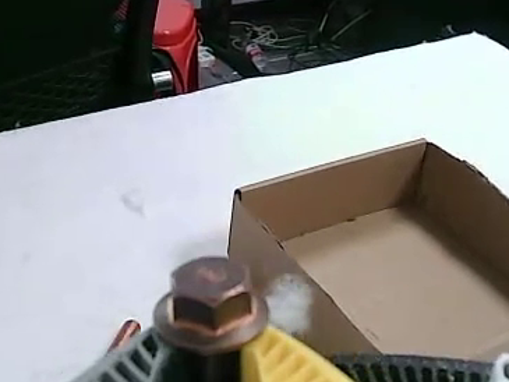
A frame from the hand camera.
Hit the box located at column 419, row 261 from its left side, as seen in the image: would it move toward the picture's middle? no
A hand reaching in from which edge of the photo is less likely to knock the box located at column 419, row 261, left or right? left
